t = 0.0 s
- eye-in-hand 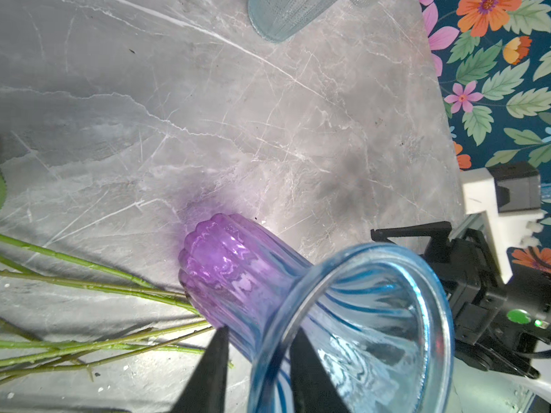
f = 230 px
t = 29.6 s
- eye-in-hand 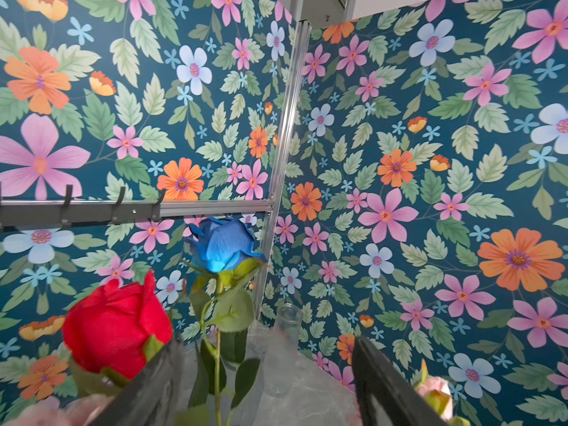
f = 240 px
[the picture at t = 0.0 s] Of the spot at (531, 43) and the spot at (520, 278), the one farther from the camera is the spot at (531, 43).
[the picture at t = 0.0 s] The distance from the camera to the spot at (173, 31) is 25.0 centimetres.
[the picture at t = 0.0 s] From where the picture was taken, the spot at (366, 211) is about 39.2 centimetres away.
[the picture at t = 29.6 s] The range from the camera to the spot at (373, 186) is 65.7 centimetres.
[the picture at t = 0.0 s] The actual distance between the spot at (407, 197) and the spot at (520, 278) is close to 23.1 centimetres.
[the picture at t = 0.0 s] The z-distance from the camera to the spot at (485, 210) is 20.7 centimetres.
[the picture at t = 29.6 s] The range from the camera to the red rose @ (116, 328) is 11.2 centimetres.
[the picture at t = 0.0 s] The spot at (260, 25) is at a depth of 28.5 centimetres.
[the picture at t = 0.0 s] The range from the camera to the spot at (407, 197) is 43.9 centimetres.
